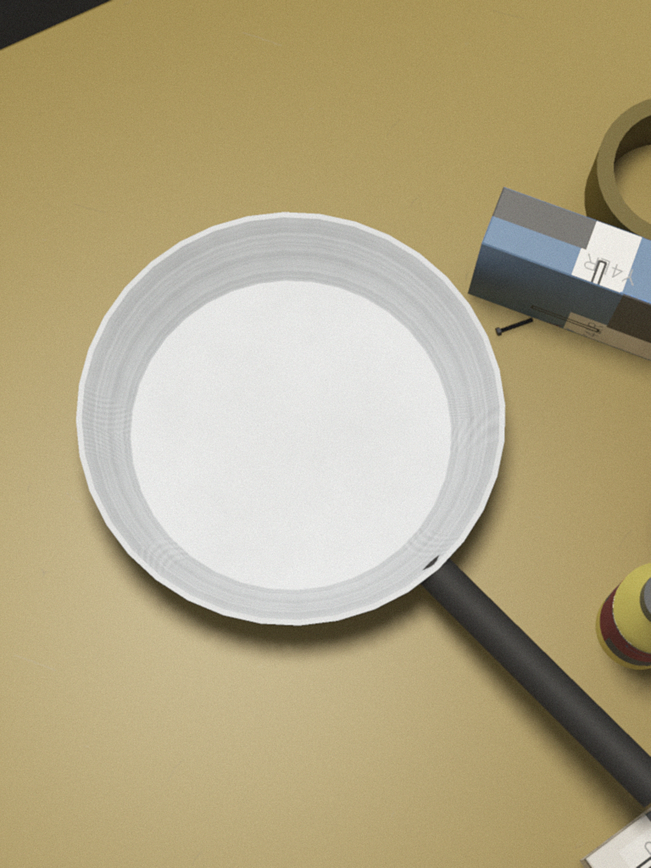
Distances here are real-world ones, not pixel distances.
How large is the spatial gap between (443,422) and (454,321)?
0.197ft

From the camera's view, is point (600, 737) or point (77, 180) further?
point (77, 180)

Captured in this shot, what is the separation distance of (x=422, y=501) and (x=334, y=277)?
14.4 centimetres

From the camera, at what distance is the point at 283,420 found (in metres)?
1.070

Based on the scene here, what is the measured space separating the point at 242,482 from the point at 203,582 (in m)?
0.069

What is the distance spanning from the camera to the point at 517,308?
1089 millimetres

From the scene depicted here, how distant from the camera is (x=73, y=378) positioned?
3.540 ft

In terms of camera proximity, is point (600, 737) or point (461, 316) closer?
point (600, 737)

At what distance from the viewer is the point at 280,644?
104.0cm

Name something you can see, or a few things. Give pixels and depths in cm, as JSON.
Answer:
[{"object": "pan", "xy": [311, 439], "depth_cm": 106.8}]

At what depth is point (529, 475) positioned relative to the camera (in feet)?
3.506

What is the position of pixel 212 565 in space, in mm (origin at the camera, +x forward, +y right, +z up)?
(1047, -64, -75)

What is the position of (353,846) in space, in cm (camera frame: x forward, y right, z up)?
(101.2, 1.5, -22.7)

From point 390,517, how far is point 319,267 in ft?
0.506

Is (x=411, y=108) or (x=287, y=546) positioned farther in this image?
(x=411, y=108)

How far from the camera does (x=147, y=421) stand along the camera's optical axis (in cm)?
106.9

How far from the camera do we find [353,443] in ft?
3.502

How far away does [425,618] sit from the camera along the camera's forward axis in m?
1.046
